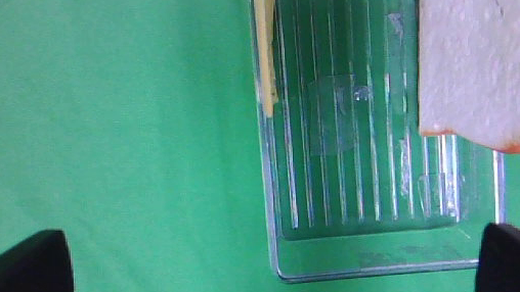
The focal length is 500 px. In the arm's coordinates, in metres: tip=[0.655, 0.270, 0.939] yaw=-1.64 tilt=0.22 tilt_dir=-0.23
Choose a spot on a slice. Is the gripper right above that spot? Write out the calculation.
Slice: at (512, 6)
Going straight down, the gripper lands at: (256, 133)
Gap right in the image ≈ 0.109 m
Gap up in the image ≈ 0.073 m
Image right, in the arm's axes = (cos(yaw), sin(yaw)) = (cos(-1.64), sin(-1.64)) = (-0.069, -0.998)
Image up, in the arm's axes = (-sin(yaw), cos(yaw)) = (0.998, -0.069)
Move = gap right × image right + gap up × image up = 0.109 × (-0.069, -0.998) + 0.073 × (0.998, -0.069) = (0.065, -0.114) m
New position = tip + move = (0.655, 0.270) + (0.065, -0.114) = (0.720, 0.156) m
Distance to move = √(0.065² + (-0.114)²) = 0.131 m
Lined up (within 0.02 m)? 0.131 ≥ 0.02, so no
